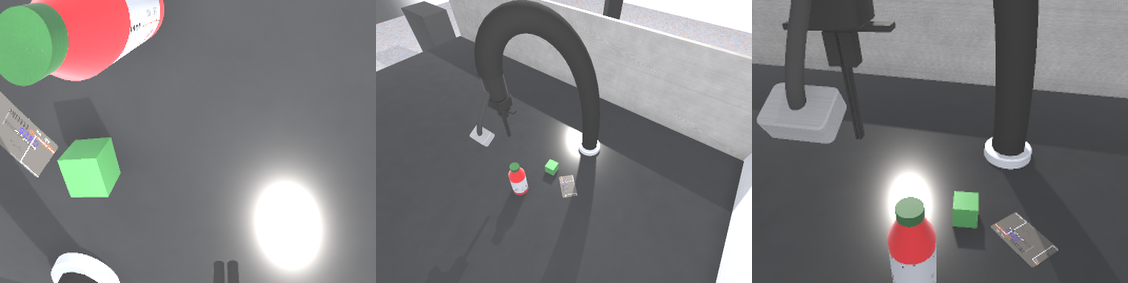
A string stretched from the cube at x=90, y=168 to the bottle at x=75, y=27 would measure 0.156 metres.
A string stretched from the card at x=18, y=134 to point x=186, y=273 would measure 0.239 metres.
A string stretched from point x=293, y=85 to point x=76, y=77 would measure 0.167 metres.
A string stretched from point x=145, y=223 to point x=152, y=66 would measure 0.162 metres.
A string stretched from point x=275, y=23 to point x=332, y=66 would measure 0.057 metres.
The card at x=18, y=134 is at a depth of 0.297 metres.
